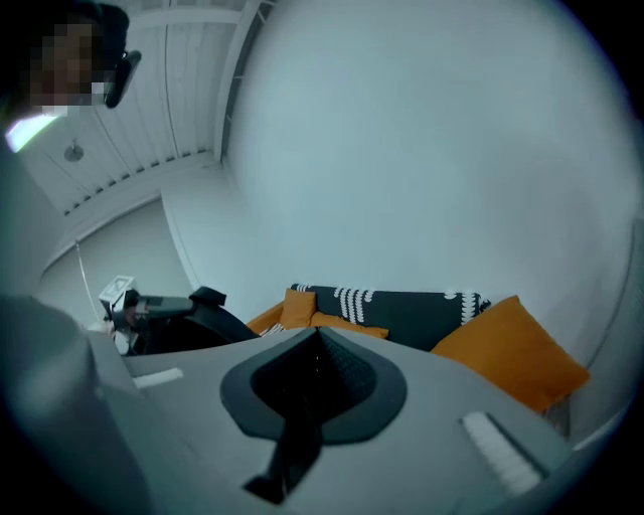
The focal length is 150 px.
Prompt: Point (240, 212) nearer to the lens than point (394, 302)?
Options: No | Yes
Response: No

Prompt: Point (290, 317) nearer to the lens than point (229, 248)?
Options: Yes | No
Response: Yes

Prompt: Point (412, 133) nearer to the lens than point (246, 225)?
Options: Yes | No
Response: Yes

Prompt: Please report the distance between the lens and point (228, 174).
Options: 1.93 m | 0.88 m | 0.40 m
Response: 1.93 m

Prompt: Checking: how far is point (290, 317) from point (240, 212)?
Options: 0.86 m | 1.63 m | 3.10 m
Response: 1.63 m

